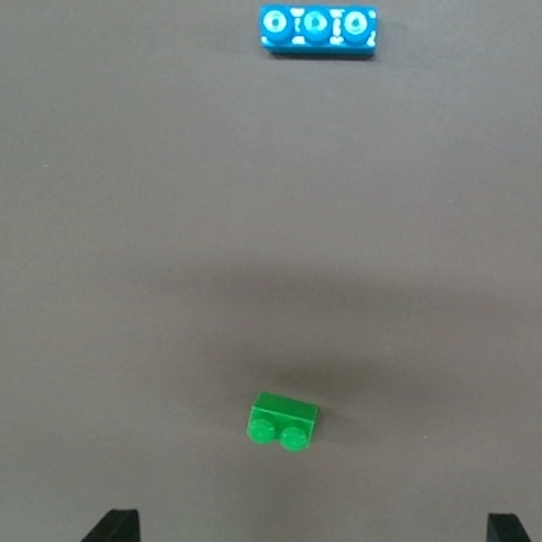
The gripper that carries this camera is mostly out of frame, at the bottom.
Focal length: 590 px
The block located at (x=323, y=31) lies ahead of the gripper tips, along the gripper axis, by 331mm.
